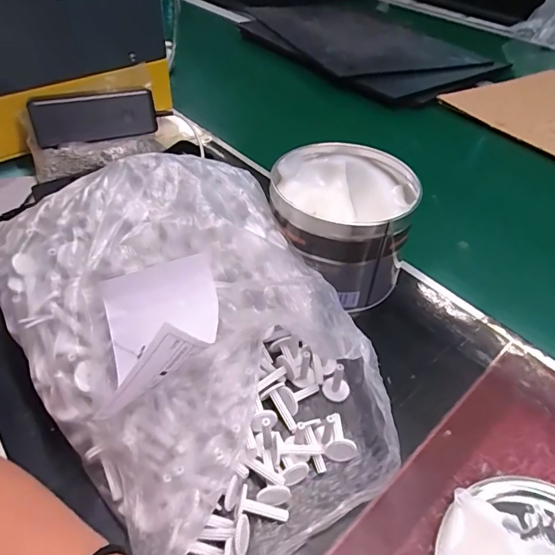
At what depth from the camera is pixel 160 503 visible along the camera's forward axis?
27.4 cm

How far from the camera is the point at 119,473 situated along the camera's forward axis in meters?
0.29

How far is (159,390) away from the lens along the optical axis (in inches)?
11.83

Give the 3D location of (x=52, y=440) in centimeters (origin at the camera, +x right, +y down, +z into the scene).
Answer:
(-15.4, 11.0, 31.3)

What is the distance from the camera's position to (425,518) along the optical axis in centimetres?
29.0

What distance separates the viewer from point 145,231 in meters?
0.30

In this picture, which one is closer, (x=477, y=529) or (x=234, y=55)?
(x=477, y=529)

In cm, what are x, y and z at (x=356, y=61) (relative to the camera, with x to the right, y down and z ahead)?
(14.3, -39.3, 78.6)

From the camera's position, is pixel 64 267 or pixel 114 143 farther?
pixel 114 143

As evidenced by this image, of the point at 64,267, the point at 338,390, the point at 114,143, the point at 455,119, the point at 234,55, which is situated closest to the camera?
the point at 64,267

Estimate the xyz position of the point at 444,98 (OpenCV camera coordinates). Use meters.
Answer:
(0.290, -0.312, 0.758)

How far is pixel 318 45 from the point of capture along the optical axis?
0.87 m

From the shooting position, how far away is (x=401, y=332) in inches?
15.76

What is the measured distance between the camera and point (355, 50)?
87.5cm

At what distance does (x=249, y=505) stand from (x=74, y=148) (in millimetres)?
390

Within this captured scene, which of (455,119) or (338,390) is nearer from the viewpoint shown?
(338,390)

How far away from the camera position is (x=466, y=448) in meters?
0.32

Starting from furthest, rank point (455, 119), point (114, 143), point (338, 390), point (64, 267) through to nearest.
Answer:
point (455, 119), point (114, 143), point (338, 390), point (64, 267)

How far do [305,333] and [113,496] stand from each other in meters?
0.16

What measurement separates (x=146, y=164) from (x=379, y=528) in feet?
1.00

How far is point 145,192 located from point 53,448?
0.611ft

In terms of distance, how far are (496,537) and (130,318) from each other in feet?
0.82

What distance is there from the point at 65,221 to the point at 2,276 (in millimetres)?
64
